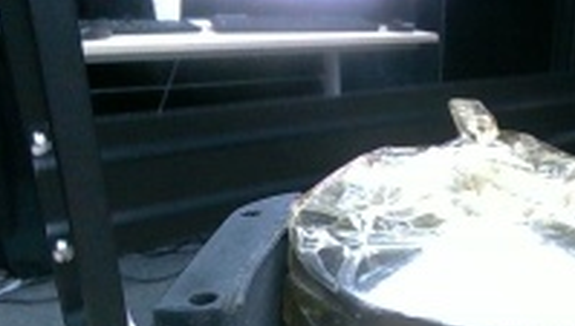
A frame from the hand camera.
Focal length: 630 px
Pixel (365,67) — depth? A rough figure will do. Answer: around 6 ft
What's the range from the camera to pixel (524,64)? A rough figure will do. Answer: around 5 ft
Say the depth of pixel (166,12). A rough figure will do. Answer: around 6 ft
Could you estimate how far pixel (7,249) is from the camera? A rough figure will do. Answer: around 7 ft
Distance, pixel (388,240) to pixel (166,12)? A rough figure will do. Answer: around 6 ft
